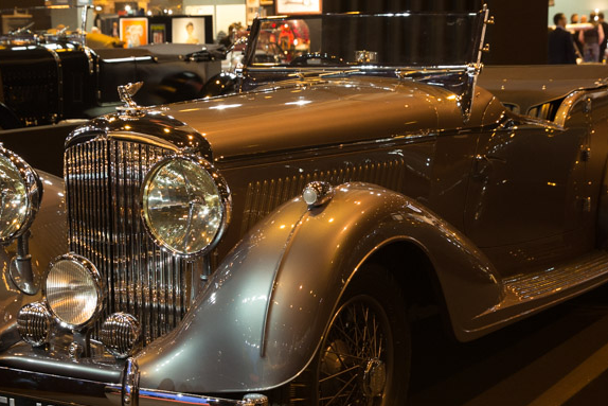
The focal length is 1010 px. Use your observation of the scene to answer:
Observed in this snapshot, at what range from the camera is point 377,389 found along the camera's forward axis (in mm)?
2782

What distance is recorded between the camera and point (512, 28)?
252 inches

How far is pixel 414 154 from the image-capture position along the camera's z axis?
3486 millimetres

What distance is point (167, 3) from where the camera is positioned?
102 feet

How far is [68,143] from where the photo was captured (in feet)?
9.90

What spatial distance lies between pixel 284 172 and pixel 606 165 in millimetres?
2053

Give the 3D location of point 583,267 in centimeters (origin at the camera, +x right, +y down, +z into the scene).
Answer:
(112, 26, 415)

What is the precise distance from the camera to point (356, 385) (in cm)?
273

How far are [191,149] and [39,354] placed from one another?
70 centimetres

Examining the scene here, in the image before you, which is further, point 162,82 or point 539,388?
point 162,82

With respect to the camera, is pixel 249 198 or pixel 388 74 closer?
pixel 249 198

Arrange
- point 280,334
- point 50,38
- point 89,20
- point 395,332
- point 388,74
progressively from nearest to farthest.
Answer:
point 280,334, point 395,332, point 388,74, point 50,38, point 89,20

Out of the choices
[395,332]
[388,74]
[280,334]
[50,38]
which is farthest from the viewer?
[50,38]

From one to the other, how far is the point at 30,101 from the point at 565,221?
521 cm

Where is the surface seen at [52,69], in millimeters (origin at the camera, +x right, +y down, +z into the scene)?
(-2096, -1114, 8312)

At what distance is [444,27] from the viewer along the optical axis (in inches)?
156

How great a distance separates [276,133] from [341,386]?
0.79 meters

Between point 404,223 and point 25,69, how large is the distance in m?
6.03

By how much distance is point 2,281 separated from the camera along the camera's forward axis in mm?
3071

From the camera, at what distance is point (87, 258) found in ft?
9.77

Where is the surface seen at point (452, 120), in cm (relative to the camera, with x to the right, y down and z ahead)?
(52, -29, 362)

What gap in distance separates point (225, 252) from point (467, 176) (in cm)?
119
